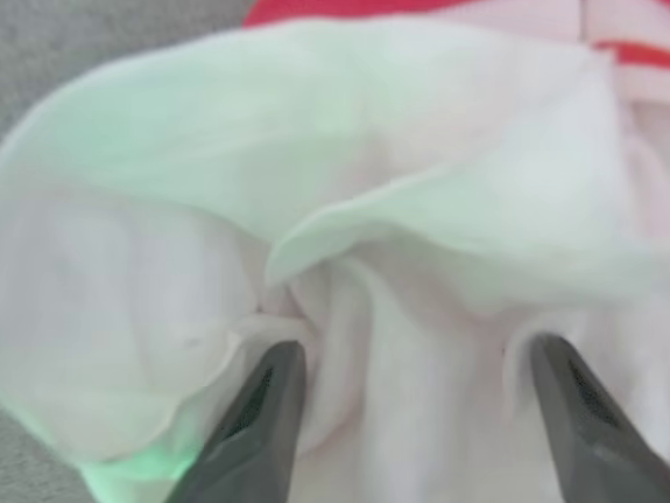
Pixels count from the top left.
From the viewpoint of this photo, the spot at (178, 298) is 11.2 centimeters away.
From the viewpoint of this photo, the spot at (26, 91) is 13.3 centimeters away.
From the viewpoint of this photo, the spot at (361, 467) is 11.0 centimeters away.
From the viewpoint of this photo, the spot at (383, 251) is 10.9 centimeters away.
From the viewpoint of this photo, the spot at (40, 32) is 13.0 centimeters away.
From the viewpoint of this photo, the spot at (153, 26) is 12.4 centimeters away.
